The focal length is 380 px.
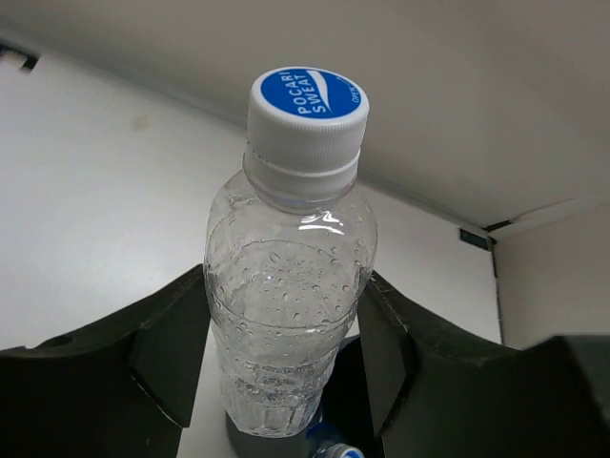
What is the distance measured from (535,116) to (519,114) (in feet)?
0.09

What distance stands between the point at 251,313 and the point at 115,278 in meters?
0.43

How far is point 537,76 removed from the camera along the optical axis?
54.3 centimetres

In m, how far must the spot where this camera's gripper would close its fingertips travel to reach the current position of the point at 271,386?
0.05

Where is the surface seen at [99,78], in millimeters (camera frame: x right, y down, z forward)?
(-304, -236, 569)

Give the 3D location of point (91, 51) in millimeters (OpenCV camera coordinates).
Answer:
(-320, -281, 573)

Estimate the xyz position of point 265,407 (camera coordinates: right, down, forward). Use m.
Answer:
(-0.014, 0.077, 0.165)

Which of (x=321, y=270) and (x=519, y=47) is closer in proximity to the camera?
(x=321, y=270)

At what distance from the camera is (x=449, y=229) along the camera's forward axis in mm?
867

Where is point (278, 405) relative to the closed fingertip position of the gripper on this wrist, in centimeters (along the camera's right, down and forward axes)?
(-0.3, 5.8, 1.3)

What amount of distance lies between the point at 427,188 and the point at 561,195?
0.28 meters

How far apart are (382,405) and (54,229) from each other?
504mm

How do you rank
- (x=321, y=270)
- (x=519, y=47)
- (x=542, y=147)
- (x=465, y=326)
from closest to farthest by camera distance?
(x=321, y=270), (x=519, y=47), (x=542, y=147), (x=465, y=326)

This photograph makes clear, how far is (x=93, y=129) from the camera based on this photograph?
541 mm

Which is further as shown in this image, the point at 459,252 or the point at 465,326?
the point at 459,252

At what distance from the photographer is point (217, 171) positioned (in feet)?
2.03

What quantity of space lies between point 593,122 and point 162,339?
0.76 meters

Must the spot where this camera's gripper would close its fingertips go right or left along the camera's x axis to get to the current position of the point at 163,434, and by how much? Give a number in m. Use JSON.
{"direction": "left", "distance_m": 0.029}

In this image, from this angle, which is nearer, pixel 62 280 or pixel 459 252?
pixel 62 280

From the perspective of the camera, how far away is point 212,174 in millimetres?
610

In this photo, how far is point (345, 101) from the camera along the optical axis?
9.6 cm

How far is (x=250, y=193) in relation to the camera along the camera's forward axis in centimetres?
11.4

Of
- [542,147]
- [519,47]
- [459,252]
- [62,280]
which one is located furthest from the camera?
[459,252]

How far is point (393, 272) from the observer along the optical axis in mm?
736

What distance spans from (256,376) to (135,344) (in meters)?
0.08

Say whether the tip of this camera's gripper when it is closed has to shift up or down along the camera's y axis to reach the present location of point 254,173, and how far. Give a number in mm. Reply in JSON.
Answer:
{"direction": "up", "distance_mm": 33}

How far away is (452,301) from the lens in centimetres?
79.4
